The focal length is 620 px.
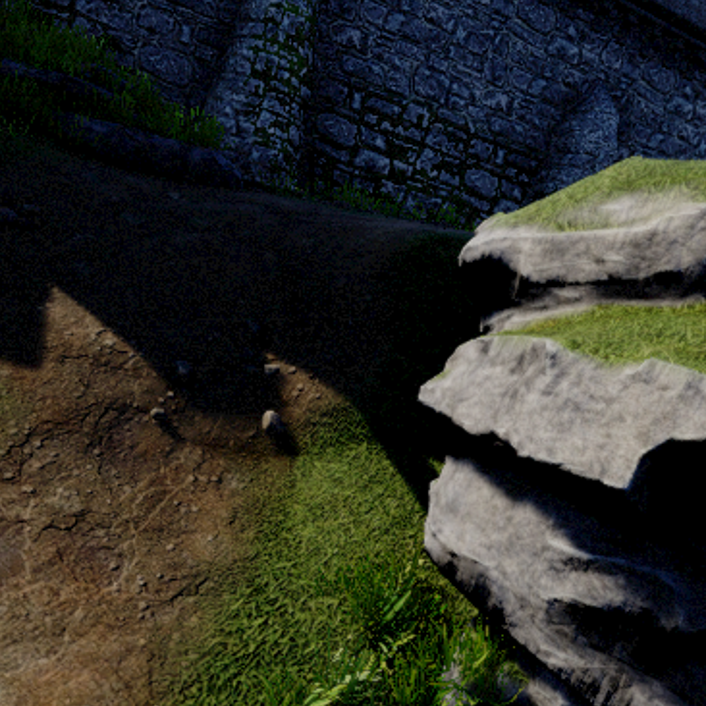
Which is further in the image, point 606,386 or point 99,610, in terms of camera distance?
point 99,610

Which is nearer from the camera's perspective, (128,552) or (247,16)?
(128,552)

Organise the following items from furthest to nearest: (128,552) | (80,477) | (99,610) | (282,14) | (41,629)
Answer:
(282,14), (80,477), (128,552), (99,610), (41,629)

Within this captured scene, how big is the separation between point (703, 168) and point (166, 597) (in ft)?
19.5

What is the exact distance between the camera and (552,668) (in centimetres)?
446

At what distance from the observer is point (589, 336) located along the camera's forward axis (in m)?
4.36

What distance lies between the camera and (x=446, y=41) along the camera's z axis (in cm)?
1908

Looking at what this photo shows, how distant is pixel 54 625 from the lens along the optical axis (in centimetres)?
511

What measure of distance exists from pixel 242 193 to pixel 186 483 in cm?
754

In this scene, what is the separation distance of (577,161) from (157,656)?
1930cm

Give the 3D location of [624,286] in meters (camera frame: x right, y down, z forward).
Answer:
(2.16, -0.51, 4.87)

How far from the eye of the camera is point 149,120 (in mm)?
13545

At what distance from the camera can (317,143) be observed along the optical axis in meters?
18.9

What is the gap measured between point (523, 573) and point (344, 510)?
9.86 ft

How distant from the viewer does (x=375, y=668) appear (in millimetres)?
5740

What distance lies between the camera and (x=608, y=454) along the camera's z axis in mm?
3762

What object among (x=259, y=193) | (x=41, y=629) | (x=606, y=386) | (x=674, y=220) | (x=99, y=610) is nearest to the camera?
(x=606, y=386)

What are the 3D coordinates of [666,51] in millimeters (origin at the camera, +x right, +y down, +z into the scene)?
(10407, -9874, 20893)

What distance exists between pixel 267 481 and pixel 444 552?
280 cm

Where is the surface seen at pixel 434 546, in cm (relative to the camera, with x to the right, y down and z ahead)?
(77, 182, 559)

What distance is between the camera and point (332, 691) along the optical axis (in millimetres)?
5317

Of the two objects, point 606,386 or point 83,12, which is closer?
point 606,386

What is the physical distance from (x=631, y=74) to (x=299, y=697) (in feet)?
72.4
